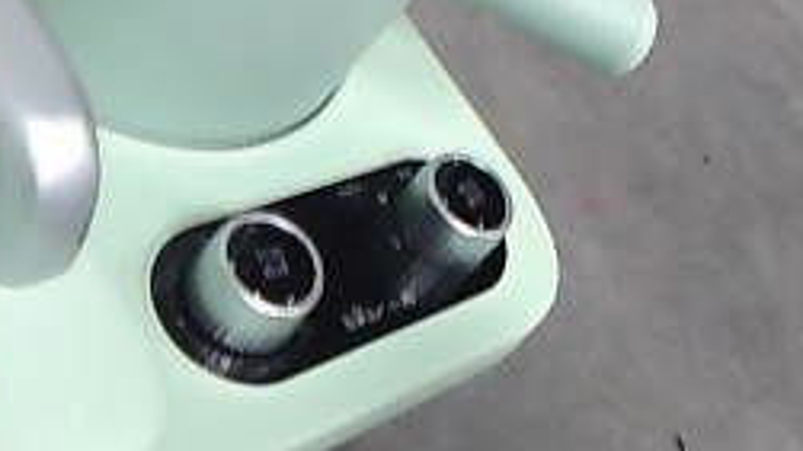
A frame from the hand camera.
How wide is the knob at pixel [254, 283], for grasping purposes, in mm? 37
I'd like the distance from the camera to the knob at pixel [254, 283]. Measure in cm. 38.2
